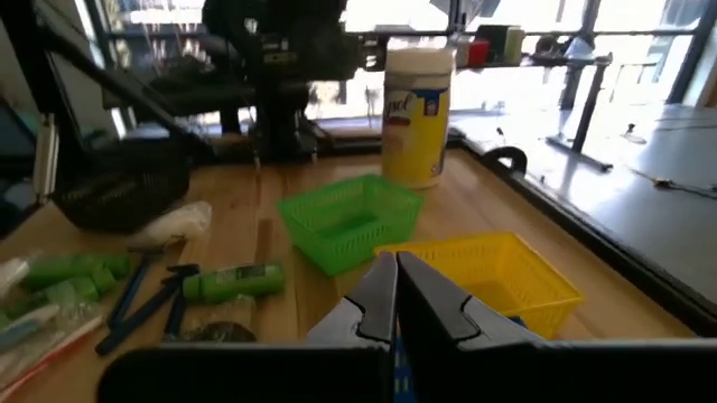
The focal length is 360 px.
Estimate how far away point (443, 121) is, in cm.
56.4
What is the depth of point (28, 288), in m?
0.366
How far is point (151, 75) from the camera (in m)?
0.963
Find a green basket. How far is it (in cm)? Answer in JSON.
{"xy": [354, 216], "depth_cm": 51.2}
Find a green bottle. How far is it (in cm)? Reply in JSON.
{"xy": [215, 287], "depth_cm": 35.5}
